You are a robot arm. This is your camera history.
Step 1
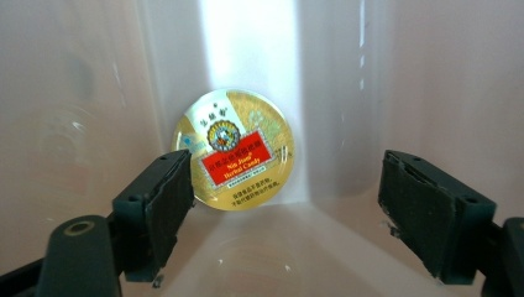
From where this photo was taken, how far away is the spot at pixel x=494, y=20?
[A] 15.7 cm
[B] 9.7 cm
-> A
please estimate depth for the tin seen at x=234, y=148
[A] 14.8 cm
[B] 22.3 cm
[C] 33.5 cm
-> A
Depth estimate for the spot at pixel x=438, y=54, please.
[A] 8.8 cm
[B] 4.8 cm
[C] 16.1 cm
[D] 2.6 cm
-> C
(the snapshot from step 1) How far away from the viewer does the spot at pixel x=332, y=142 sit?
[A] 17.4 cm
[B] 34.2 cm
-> A
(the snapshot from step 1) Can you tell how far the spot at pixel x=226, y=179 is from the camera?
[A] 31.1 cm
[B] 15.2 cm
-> B
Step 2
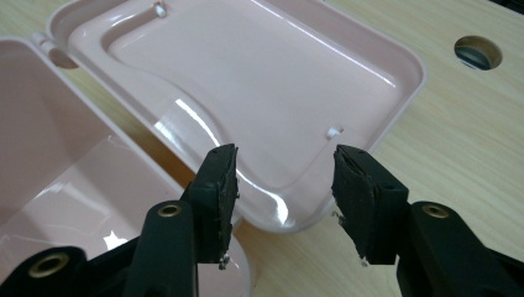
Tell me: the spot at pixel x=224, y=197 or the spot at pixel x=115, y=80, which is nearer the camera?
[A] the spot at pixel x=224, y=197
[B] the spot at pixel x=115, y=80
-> A
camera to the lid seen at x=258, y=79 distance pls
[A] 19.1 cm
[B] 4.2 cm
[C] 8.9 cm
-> A
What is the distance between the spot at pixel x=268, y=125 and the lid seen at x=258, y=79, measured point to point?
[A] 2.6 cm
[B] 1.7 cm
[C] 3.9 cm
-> C
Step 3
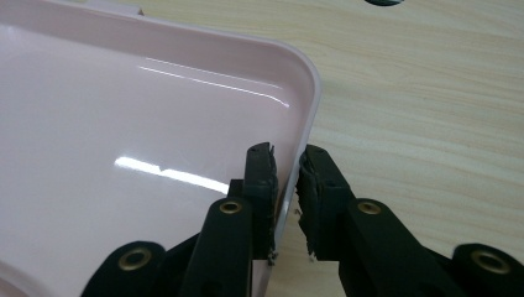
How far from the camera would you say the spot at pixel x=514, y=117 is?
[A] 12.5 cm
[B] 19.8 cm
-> B
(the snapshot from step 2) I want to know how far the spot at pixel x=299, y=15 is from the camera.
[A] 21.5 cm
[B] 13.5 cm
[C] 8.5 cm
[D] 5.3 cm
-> A
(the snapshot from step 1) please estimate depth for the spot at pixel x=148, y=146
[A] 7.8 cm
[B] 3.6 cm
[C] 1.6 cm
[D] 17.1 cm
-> D
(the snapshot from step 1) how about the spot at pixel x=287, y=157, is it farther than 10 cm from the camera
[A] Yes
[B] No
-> A
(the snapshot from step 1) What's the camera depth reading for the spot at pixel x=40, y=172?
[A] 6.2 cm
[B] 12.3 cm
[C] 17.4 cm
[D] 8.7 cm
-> C
